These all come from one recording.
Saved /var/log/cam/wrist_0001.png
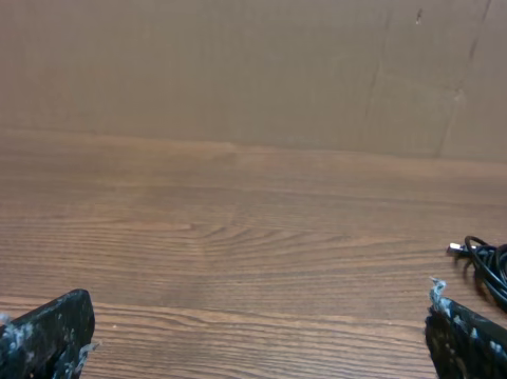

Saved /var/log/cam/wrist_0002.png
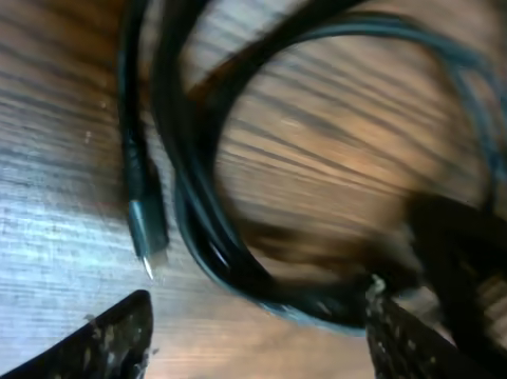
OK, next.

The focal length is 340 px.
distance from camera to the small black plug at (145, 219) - 105 millimetres.
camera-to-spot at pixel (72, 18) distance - 81 millimetres.
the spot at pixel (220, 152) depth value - 108 millimetres.
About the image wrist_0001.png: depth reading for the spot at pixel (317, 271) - 347 millimetres.
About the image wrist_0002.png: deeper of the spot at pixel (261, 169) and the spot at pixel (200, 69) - The spot at pixel (261, 169).
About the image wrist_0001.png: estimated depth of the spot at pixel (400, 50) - 534 millimetres.
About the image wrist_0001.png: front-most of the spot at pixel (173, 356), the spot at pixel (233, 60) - The spot at pixel (173, 356).
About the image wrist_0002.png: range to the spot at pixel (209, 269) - 121 millimetres.
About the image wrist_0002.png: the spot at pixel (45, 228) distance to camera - 102 millimetres.
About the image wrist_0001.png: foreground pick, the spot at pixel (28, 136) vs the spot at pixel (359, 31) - The spot at pixel (359, 31).
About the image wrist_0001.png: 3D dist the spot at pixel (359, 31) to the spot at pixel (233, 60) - 202 millimetres.
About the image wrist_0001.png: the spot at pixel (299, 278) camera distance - 337 millimetres.
